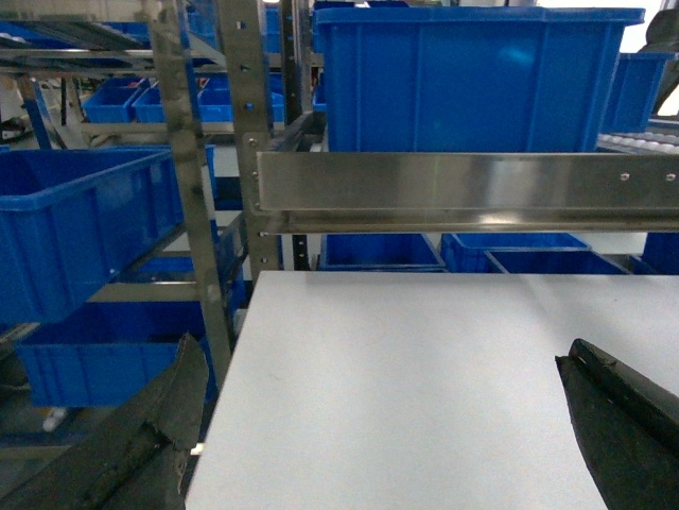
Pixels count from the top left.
Let me know the depth of the point at column 549, row 288. Tell me briefly. Roughly 59.0 centimetres.
how far between the white table located at column 425, row 361 and the point at column 490, row 362
Tell me briefly. About 7.0 centimetres, straight-line.
From where this photo was taken, how far away is the point at column 615, row 194? Tell me briefly. 53.6 centimetres or so.
Could you check which is nearer to the camera, the white table located at column 425, row 361 or the point at column 278, row 210? Tell me briefly. The white table located at column 425, row 361, it seems.
